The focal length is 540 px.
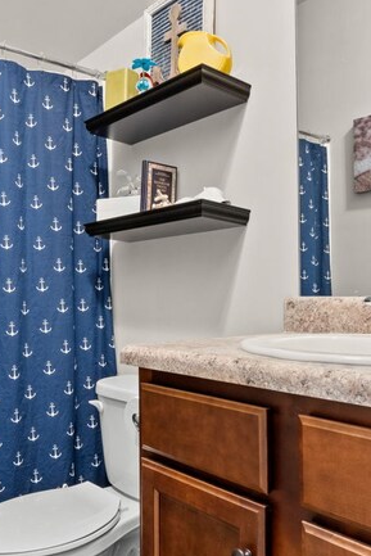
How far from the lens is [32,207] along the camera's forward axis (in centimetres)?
197

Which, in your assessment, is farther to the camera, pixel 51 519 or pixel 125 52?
pixel 125 52

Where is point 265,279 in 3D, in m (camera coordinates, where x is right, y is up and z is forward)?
(0.22, 0.00, 1.57)

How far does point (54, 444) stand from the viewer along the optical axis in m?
1.99

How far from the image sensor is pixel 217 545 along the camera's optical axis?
992 millimetres

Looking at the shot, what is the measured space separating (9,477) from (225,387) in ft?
4.06

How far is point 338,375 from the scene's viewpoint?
2.56 ft

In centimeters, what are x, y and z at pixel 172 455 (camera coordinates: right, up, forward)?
(-3, -35, 108)

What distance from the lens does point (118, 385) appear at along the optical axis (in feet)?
5.86

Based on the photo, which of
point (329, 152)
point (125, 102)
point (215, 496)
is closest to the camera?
point (215, 496)

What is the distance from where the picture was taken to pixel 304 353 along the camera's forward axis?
0.90 metres

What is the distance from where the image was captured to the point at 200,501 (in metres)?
1.01

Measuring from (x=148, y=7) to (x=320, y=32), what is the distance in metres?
0.75

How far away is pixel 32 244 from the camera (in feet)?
6.46

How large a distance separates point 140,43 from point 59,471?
1624 millimetres

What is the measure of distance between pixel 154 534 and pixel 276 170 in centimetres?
98

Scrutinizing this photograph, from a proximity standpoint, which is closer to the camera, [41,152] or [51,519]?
[51,519]

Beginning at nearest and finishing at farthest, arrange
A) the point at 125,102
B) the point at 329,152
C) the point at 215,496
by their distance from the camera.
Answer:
the point at 215,496, the point at 329,152, the point at 125,102

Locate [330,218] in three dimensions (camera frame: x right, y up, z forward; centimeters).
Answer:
(37, 15, 144)

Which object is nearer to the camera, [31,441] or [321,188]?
[321,188]

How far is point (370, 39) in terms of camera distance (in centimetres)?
137

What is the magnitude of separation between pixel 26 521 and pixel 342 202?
122cm

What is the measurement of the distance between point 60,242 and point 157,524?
119cm
